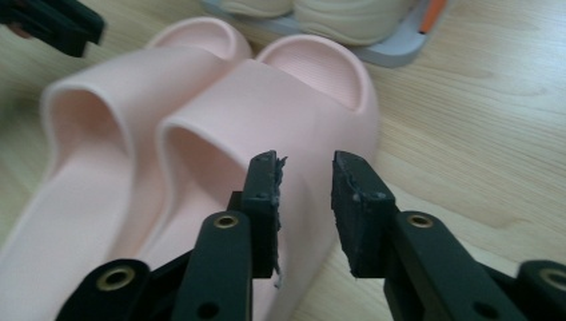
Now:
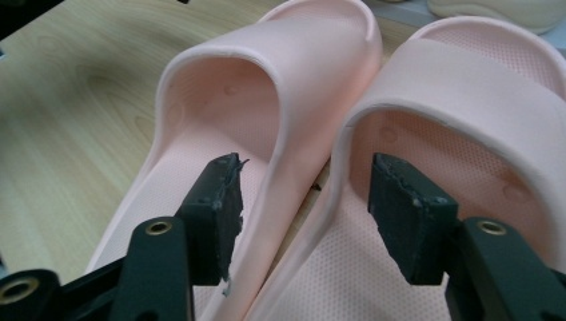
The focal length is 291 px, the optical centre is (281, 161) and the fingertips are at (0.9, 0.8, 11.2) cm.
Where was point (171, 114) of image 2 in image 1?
[63, 133]
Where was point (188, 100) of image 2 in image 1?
[79, 121]
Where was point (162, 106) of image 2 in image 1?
[51, 129]
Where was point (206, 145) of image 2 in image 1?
[104, 157]
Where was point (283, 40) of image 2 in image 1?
[129, 75]
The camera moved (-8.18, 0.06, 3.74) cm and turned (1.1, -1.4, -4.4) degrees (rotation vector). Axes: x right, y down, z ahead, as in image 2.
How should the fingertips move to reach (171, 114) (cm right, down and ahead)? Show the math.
In image 1: (63, 133)
Lens distortion: small
Without the rotation = (63, 133) rotated by (-1.1, 1.4, 4.4) degrees = (77, 123)
Parallax in x = 77 − 171 = -94 px
Pixels from centre = 77 − 281 = -204 px
Depth = (focal length × move right − pixels from centre × move ahead) / parallax = (291 × (-8.18) − (-204) × 3.74) / (-94) = (-2380.38 − (-762.96)) / (-94) = -1617.42 / (-94) = 17.2 cm
Right of the camera = (x − centre x) × depth / focal length = (171 − 281) × 17.2 / 291 = -6.5 cm
Down from the camera = (y − centre y) × depth / focal length = (114 − 161) × 17.2 / 291 = -2.8 cm
Offset = (right, down, depth) − fingertips = (-6.5, -2.8, 17.2) − (0.9, 0.8, 11.2) = (-7.4, -3.6, 6.0) cm
Between the fingers? no
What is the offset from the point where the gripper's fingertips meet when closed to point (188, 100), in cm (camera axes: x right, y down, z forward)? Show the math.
In image 1: (79, 121)
Lens distortion: small
Without the rotation = (79, 121) rotated by (-1.1, 1.4, 4.4) degrees = (93, 112)
Parallax in x = 93 − 188 = -95 px
Pixels from centre = 93 − 281 = -188 px
Depth = (focal length × move right − pixels from centre × move ahead) / parallax = (291 × (-8.18) − (-188) × 3.74) / (-95) = (-2380.38 − (-703.12)) / (-95) = -1677.26 / (-95) = 17.7 cm
Right of the camera = (x − centre x) × depth / focal length = (188 − 281) × 17.7 / 291 = -5.7 cm
Down from the camera = (y − centre y) × depth / focal length = (100 − 161) × 17.7 / 291 = -3.7 cm
Offset = (right, down, depth) − fingertips = (-5.7, -3.7, 17.7) − (0.9, 0.8, 11.2) = (-6.6, -4.5, 6.5) cm
Between the fingers? no
